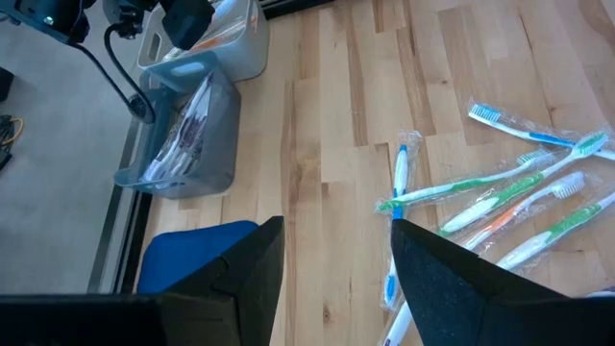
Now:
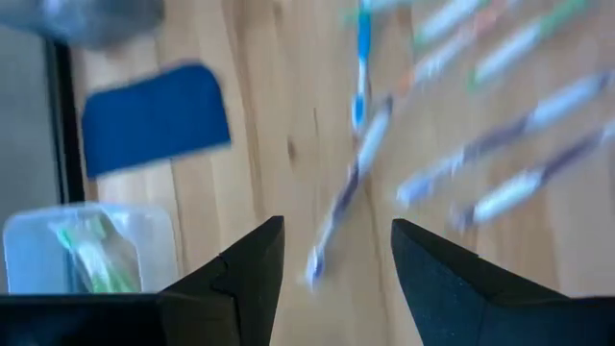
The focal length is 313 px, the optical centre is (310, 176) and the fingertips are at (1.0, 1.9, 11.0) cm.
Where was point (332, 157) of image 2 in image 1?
[363, 324]
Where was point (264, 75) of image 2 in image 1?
[308, 241]
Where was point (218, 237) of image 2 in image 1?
out of view
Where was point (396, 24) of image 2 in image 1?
[424, 215]
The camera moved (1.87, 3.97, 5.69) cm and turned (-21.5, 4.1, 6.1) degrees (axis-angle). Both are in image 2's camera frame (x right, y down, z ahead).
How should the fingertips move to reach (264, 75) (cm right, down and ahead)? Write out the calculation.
Match in image 1: (308, 241)
Lens distortion: small
Without the rotation = (308, 241) rotated by (21.5, -4.1, -6.1) degrees = (286, 123)
Shift in y = 123 - 75 = 48 px
Pixels from centre = 123 - 176 = -53 px
Depth = (focal length * move down - pixels from centre * move ahead) / shift = (313 * 3.97 - (-53) * 5.69) / 48 = (1242.61 - (-301.57)) / 48 = 1544.18 / 48 = 32.2 cm
Right of the camera = (x - centre x) * depth / focal length = (264 - 310) * 32.2 / 313 = -4.7 cm
Down from the camera = (y - centre y) * depth / focal length = (75 - 176) * 32.2 / 313 = -10.4 cm
From the fingertips = (right, down, depth) - fingertips = (-4.7, -10.4, 32.2) - (1.0, 1.9, 11.0) = (-5.7, -12.3, 21.2) cm
Between the fingers? no
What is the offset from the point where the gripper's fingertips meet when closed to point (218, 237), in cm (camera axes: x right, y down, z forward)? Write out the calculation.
Match in image 1: out of view, so can't triangulate
Depth by eye: about 33.3 cm
Right of the camera = (x - centre x) * depth / focal length = (218 - 310) * 33.3 / 313 = -9.8 cm
Down from the camera = (y - centre y) * depth / focal length = (237 - 176) * 33.3 / 313 = 6.5 cm
From the fingertips = (right, down, depth) - fingertips = (-9.8, 6.5, 33.3) - (1.0, 1.9, 11.0) = (-10.8, 4.6, 22.3) cm
Between the fingers? no
